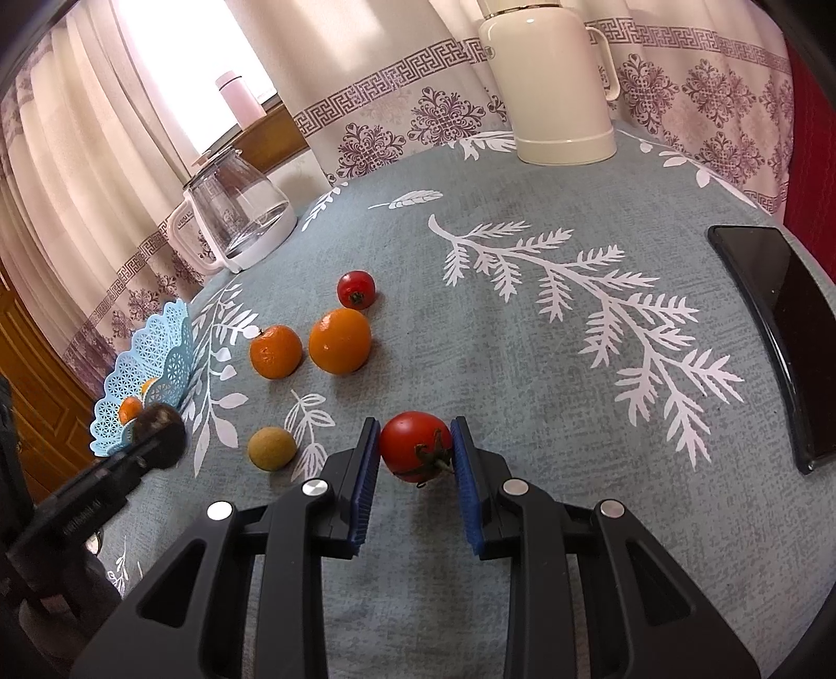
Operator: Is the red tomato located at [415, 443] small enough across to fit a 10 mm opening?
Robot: no
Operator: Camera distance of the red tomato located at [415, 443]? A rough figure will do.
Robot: Around 4 in.
